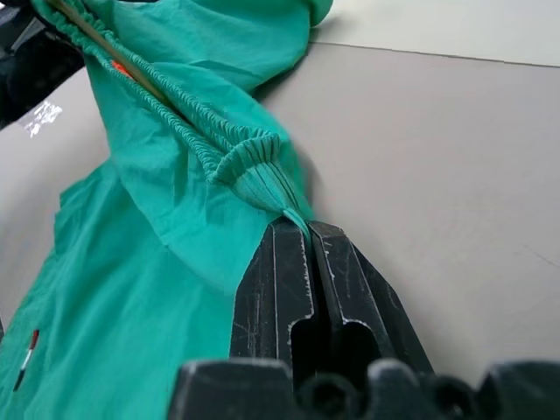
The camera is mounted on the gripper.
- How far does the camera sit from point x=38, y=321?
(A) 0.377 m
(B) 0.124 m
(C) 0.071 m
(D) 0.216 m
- D
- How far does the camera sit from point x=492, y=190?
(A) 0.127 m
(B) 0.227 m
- A
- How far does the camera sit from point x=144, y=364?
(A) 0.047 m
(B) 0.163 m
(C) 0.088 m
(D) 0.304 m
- B
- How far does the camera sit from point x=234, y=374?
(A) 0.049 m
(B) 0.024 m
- A
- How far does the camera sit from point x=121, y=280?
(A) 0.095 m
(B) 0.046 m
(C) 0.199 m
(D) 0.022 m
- C
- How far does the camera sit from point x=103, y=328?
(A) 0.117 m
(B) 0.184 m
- B
